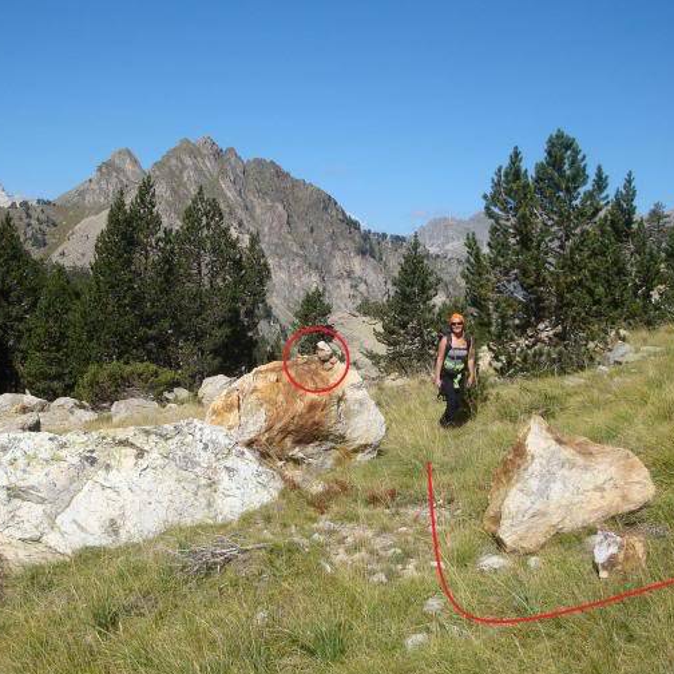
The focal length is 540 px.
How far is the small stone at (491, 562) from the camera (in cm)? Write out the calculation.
Edges: (476, 563), (510, 563)
Actual span: about 28.1 cm
Span in pixels = 510 - 476 = 34 px
Distance = focal length * actual span / span in pixels = 540 * 28.1 / 34 = 446.3 cm
